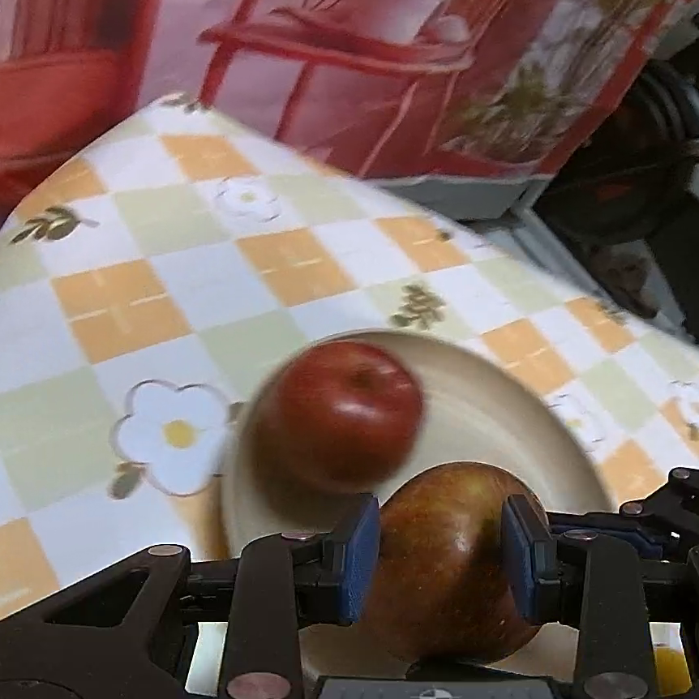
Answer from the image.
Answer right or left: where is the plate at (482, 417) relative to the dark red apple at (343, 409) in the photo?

Right.

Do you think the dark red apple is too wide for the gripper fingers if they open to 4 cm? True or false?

True.

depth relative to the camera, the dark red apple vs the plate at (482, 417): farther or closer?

Closer.

